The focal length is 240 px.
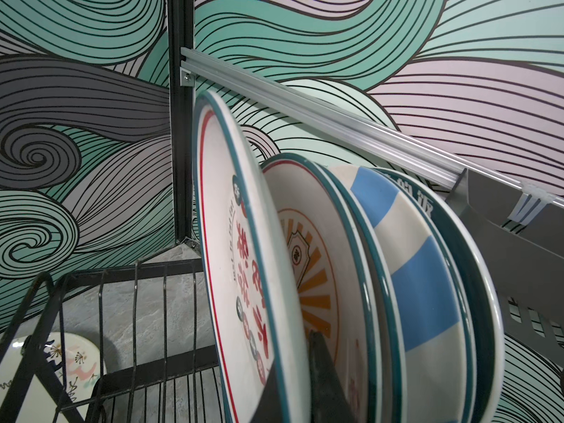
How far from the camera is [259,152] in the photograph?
439 millimetres

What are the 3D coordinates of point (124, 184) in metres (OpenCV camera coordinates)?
(-0.305, -0.051, 0.491)

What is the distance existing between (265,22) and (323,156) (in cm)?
20.1

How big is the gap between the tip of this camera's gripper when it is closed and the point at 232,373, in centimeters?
12.1

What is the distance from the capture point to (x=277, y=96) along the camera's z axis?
1.131 feet

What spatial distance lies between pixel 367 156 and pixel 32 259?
0.565 metres

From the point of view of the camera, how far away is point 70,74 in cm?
36.3

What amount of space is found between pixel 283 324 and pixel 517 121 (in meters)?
0.307

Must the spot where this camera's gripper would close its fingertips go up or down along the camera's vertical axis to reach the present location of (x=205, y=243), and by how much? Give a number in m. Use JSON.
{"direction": "up", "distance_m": 0.024}

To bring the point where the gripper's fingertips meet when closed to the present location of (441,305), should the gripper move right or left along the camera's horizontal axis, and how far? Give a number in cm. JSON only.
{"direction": "right", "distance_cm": 7.3}

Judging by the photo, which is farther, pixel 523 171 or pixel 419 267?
pixel 523 171

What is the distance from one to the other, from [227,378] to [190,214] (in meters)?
0.488

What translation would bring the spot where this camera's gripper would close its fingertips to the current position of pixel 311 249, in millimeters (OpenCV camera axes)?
(11, -28, 45)

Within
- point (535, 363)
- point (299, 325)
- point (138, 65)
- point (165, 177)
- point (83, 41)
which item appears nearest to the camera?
point (299, 325)

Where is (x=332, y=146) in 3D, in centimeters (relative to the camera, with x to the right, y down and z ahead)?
(7.7, -9.0, 34.3)

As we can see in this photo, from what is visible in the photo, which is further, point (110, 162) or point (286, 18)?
point (110, 162)

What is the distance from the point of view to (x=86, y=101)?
0.389 m

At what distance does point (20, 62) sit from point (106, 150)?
0.140m

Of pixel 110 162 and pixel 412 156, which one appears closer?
pixel 412 156

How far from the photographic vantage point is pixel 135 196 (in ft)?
1.702

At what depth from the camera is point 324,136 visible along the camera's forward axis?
34.6 centimetres

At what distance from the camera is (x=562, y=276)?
0.397 ft

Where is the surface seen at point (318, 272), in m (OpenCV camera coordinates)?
(0.021, 0.032, 0.133)

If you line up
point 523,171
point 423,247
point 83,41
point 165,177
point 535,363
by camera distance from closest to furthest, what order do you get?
point 423,247
point 523,171
point 535,363
point 83,41
point 165,177

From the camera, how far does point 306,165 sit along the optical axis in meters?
0.134

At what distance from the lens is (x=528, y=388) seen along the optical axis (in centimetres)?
29.1

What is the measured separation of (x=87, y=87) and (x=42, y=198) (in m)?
0.178
